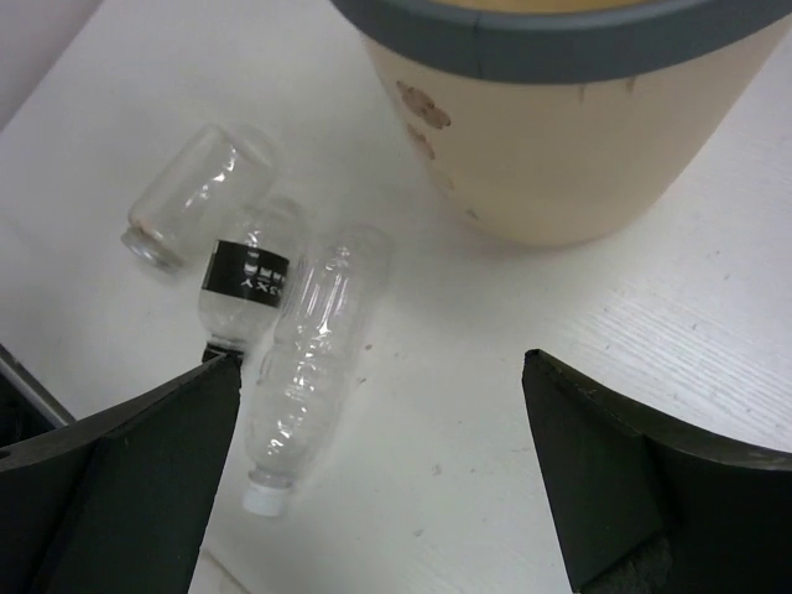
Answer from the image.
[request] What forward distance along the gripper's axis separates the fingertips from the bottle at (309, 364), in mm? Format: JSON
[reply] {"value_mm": 136}
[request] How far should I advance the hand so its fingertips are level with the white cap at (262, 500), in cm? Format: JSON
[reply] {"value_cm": 3.4}
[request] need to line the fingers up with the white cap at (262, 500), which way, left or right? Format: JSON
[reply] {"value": "left"}
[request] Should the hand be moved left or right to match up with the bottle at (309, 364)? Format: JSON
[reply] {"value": "left"}
